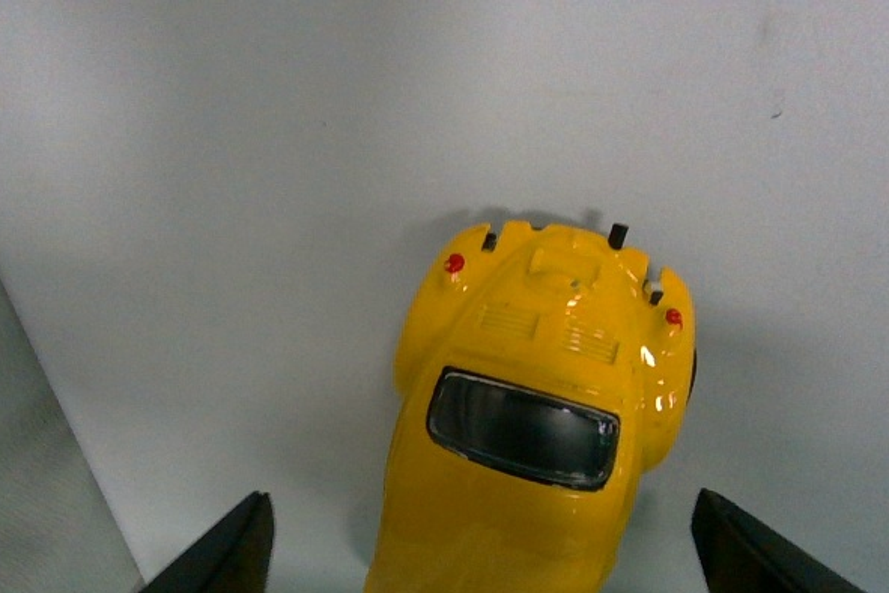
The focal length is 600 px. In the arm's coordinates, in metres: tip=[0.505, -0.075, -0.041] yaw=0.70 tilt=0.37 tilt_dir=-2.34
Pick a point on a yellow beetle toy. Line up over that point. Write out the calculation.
Yellow beetle toy: pixel (525, 468)
Where the gripper would land: (471, 496)
Offset right in the picture ~ 0.009 m
Offset up in the picture ~ 0.016 m
Picture right, in the arm's axes = (cos(yaw), sin(yaw)) = (cos(0.70), sin(0.70)) = (0.765, 0.644)
Picture up, in the arm's axes = (-sin(yaw), cos(yaw)) = (-0.644, 0.765)
Move = offset right * picture right + offset up * picture up = 0.009 * (0.765, 0.644) + 0.016 * (-0.644, 0.765) = (-0.003, 0.018) m
Target = tip + move = (0.505, -0.075) + (-0.003, 0.018) = (0.502, -0.057) m
Distance to move = sqrt((-0.003)**2 + 0.018**2) = 0.018 m
Lined up before the move (within 0.02 m)? 0.018 < 0.02, so yes
